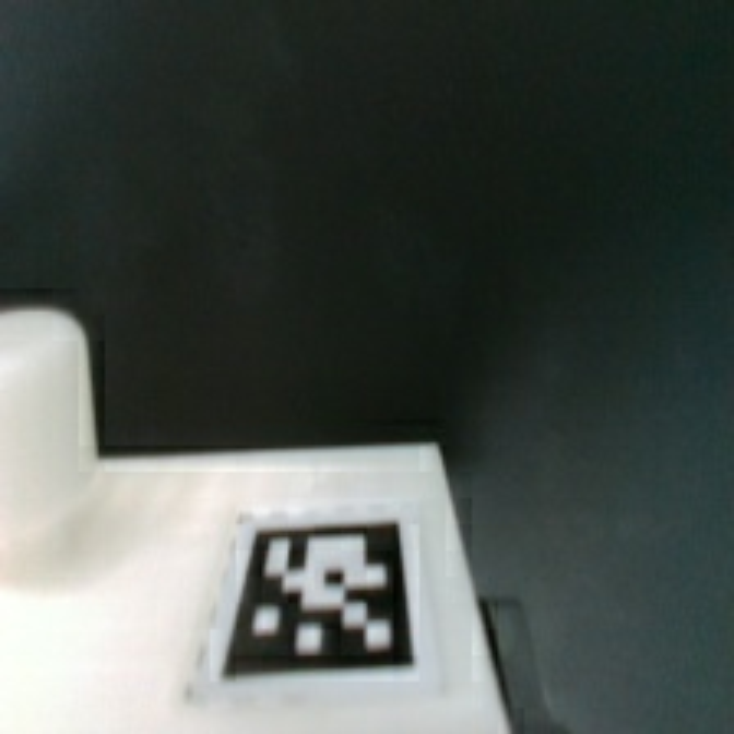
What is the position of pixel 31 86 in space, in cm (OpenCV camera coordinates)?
(-5.7, -2.6, 8.7)

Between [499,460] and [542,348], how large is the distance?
15 millimetres

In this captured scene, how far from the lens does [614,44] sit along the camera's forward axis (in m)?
0.091

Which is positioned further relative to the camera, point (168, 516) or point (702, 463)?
point (702, 463)

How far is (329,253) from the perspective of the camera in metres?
0.094

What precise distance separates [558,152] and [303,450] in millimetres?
56

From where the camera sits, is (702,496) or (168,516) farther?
(702,496)

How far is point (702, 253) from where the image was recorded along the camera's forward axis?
3.88 inches

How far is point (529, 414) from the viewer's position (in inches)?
3.99

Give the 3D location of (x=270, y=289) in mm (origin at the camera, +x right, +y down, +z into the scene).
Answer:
(-19, -7, 94)

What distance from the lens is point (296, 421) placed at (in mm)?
99

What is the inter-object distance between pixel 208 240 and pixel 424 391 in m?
0.043

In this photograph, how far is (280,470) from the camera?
9.4 cm

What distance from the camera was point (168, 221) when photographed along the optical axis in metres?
0.092

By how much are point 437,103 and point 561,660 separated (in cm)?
7.0

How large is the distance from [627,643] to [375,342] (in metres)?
0.066

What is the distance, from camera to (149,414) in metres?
0.097

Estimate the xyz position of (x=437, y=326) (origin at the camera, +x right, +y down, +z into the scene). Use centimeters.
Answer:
(1.2, -0.4, 9.7)

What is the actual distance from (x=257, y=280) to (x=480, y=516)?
5.1 cm

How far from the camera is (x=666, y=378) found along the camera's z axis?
0.102 metres
